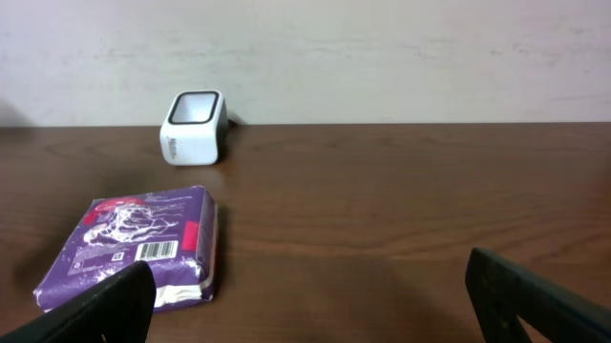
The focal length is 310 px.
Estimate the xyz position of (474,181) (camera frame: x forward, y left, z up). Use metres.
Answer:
(0.426, -0.237, -0.016)

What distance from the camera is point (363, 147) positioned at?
1.728 feet

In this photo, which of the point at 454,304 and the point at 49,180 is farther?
the point at 49,180

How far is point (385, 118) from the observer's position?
603 millimetres

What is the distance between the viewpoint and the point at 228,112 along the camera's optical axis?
62.3cm

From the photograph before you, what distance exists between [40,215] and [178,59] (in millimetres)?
337

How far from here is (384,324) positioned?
0.837 feet

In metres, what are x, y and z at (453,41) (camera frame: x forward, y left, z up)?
(0.521, -0.256, 0.219)

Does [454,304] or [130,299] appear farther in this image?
[454,304]

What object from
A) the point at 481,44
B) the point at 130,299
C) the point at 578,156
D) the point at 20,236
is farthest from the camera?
the point at 481,44

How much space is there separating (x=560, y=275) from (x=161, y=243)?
366mm

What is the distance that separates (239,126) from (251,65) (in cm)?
12.3

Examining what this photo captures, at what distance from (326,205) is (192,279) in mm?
191

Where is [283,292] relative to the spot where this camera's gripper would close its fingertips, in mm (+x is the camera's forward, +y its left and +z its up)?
(192, 18, -78)

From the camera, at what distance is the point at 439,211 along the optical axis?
375 millimetres

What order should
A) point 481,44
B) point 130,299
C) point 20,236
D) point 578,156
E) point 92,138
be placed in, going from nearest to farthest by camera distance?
point 130,299
point 20,236
point 578,156
point 481,44
point 92,138

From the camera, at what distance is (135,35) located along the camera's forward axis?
559mm

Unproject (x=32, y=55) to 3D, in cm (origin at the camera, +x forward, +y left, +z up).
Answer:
(59.3, 52.1, 22.2)

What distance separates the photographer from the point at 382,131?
0.576 m

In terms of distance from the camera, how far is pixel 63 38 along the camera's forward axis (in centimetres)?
57.1

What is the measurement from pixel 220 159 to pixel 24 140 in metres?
0.434

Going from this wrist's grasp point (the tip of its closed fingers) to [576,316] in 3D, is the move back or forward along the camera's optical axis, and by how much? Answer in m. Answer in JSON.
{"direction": "back", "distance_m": 0.037}

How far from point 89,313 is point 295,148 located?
0.472 metres

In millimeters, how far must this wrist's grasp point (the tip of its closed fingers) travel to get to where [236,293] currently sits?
217

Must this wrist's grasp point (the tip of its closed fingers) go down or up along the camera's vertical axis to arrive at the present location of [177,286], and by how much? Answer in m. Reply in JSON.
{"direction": "down", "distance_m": 0.063}

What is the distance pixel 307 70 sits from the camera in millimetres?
566

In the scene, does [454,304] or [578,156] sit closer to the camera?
[454,304]
